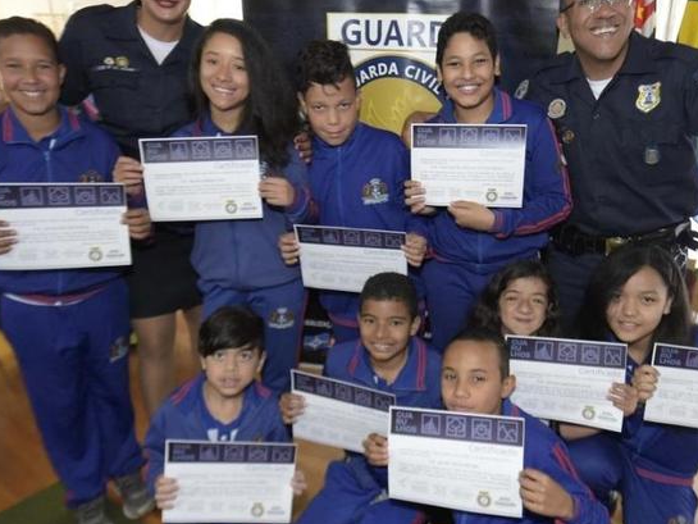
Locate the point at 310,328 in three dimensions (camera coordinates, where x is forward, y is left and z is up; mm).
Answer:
(3487, 210, -403)

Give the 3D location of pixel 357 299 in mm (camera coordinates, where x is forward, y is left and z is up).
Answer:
(2410, -51, -157)

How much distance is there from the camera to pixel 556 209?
79.5 inches

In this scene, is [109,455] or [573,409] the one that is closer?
[573,409]

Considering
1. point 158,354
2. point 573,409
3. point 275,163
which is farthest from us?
point 158,354

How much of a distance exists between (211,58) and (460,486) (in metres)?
1.57

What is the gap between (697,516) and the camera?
227 cm

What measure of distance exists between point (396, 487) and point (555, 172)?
4.02ft

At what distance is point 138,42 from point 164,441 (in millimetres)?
1434

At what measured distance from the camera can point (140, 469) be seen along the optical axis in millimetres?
2551

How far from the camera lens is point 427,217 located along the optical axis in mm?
2253

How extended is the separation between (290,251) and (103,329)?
0.73 m

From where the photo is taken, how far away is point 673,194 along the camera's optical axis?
202cm

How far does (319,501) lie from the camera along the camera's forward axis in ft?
7.15

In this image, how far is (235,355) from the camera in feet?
6.39

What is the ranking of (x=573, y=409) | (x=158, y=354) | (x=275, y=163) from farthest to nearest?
(x=158, y=354) > (x=275, y=163) > (x=573, y=409)

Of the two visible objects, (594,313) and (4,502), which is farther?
(4,502)

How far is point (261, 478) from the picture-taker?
5.91 ft

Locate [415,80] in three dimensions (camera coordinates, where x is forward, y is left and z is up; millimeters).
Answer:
(3043, -373, 975)

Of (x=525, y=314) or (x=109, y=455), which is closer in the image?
(x=525, y=314)

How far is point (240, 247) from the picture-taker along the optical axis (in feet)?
7.15

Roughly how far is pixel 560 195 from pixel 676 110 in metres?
0.52

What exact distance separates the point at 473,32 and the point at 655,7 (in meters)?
1.93
